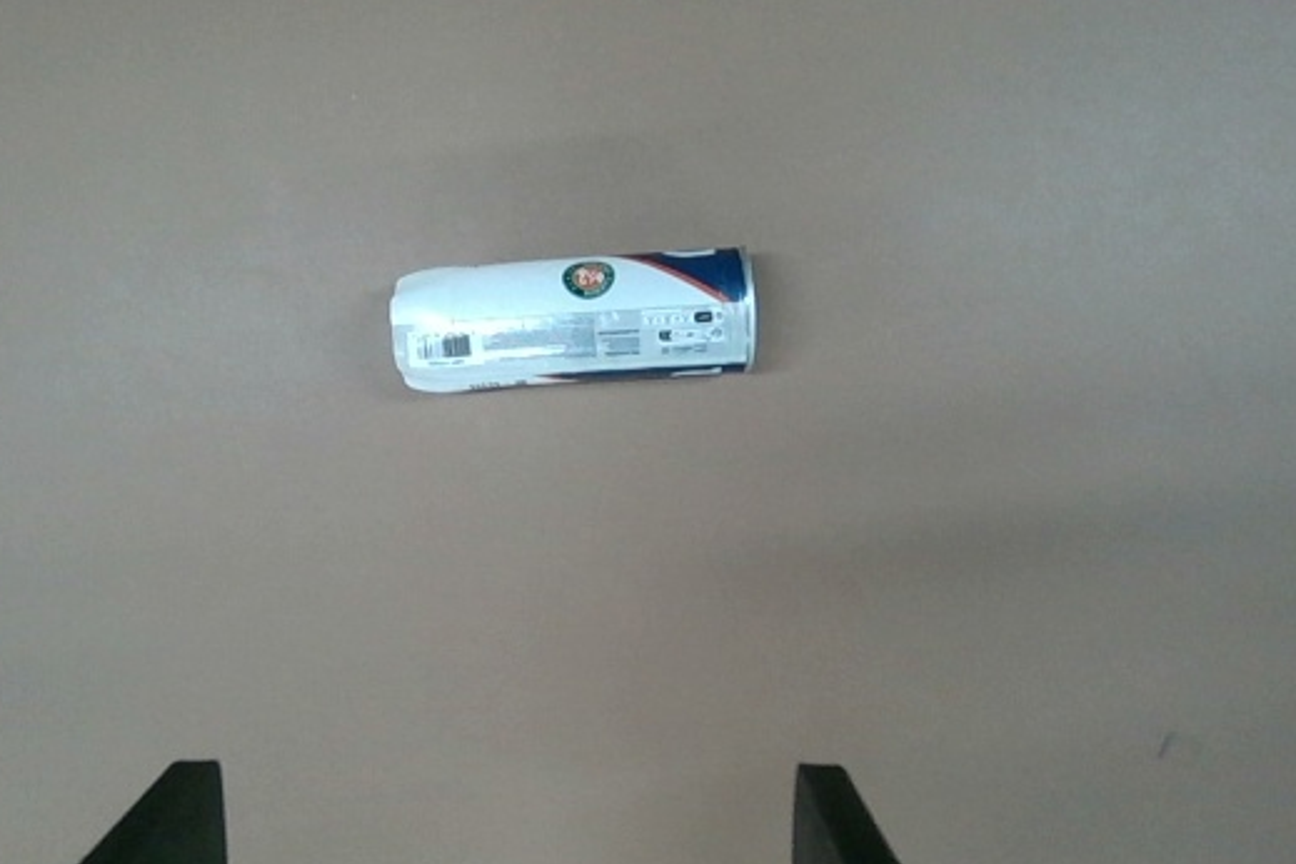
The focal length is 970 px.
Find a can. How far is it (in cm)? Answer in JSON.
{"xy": [598, 318], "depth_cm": 55.2}
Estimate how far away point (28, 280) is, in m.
0.639
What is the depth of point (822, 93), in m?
0.602
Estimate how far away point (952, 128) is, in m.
0.601
